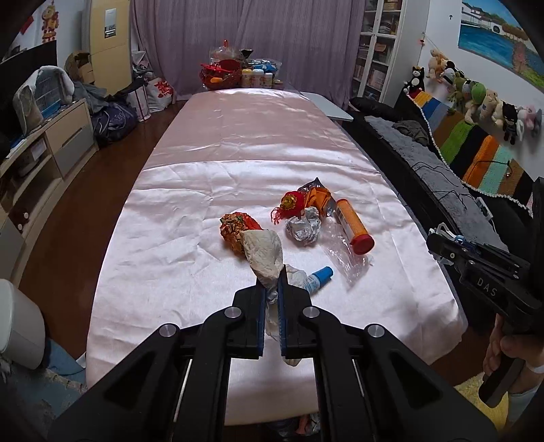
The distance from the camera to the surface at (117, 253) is 238 millimetres.
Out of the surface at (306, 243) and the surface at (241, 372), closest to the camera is the surface at (241, 372).
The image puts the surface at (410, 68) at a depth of 1244 millimetres.
